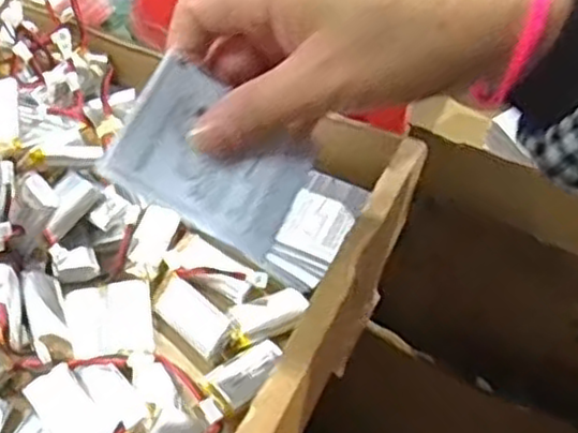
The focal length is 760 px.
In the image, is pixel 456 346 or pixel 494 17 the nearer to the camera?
pixel 494 17

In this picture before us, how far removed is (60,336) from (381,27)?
0.577 feet

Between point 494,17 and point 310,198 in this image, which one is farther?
point 310,198

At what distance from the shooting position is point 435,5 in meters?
0.254

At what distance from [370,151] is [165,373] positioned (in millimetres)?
149

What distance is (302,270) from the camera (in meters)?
0.358

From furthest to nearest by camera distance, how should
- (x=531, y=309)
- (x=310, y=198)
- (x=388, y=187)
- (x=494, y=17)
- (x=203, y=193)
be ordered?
1. (x=531, y=309)
2. (x=310, y=198)
3. (x=388, y=187)
4. (x=203, y=193)
5. (x=494, y=17)

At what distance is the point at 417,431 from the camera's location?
920mm

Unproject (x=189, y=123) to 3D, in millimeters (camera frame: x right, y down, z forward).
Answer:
(-38, -35, 283)

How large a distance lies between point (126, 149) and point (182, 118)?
0.080 ft

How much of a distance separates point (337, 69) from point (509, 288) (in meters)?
0.580

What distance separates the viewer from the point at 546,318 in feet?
2.596

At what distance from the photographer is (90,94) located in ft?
1.316

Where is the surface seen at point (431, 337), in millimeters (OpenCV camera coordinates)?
(157, 133, 882)

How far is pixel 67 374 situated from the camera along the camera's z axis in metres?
0.297

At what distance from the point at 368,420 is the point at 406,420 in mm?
59

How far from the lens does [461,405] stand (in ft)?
2.727

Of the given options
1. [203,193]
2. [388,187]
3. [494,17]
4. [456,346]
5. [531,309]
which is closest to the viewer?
[494,17]

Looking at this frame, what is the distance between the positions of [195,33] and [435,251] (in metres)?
0.571

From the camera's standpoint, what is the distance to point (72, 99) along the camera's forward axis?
39.0cm

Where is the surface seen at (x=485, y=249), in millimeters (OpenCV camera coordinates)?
(191, 31, 775)

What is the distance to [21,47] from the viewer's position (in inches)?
14.96

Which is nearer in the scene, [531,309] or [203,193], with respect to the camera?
[203,193]
